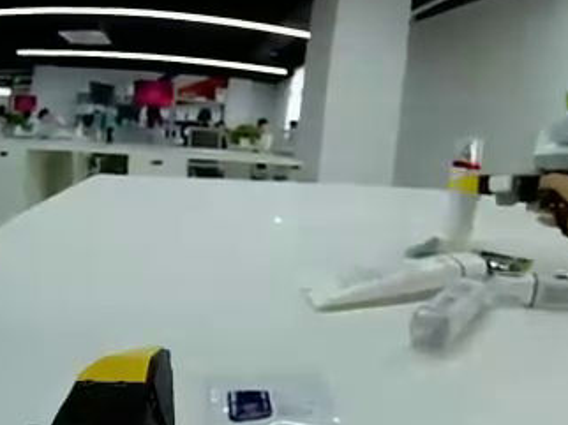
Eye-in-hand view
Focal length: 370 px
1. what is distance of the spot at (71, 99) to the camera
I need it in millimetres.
4943
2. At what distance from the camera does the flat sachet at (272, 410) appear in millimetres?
173
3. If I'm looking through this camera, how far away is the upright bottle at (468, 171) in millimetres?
485
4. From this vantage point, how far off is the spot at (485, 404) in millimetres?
168
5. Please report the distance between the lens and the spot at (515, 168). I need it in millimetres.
2546
